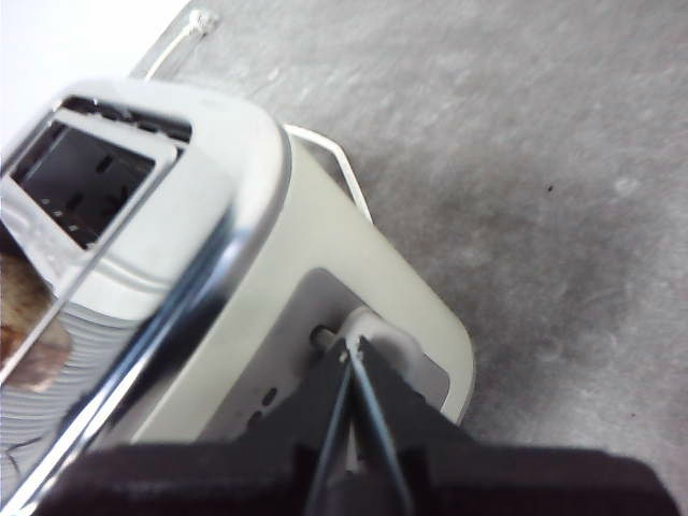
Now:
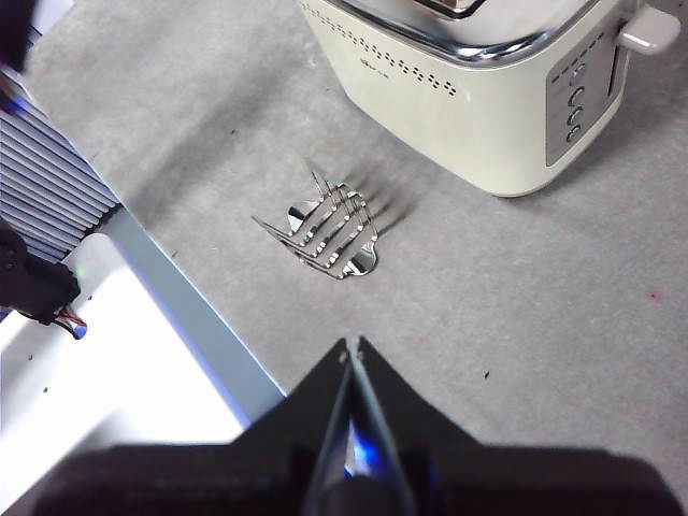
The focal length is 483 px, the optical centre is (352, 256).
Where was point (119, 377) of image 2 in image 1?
out of view
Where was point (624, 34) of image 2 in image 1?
hidden
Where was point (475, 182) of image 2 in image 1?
out of view
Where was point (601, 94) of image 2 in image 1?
hidden
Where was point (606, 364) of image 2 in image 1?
out of view
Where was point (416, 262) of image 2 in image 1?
out of view
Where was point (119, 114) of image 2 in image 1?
out of view
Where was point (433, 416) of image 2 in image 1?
on the gripper
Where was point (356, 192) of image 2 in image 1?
out of view
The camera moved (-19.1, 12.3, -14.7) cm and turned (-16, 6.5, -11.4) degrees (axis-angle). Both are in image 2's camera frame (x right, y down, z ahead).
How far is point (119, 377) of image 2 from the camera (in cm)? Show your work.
In image 1: out of view, so can't triangulate
Depth by eye ~ 49.8 cm
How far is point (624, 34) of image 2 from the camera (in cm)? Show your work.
In image 1: hidden, so can't triangulate
Depth by eye ~ 28.9 cm
